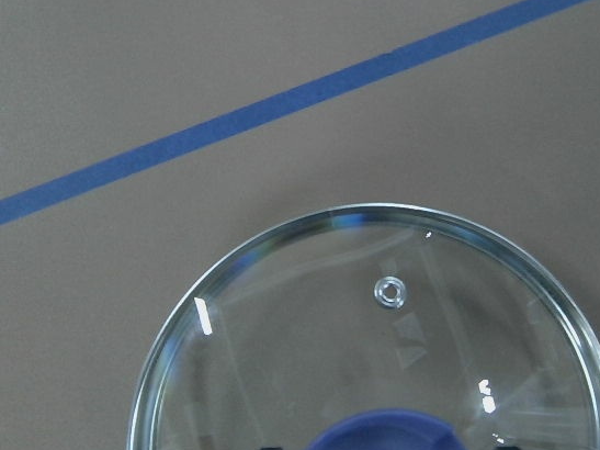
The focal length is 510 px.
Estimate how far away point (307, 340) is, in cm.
20.6
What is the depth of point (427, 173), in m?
0.216
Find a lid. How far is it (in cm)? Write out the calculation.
Location: (378, 328)
Opposite edges: (162, 329), (590, 329)
Size in pixels = 590 - 162 = 428 px
Actual size ≈ 16.8 cm
Depth = focal length × actual size / size in pixels = 510 × 16.8 / 428 = 20.0 cm
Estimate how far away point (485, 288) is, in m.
0.206
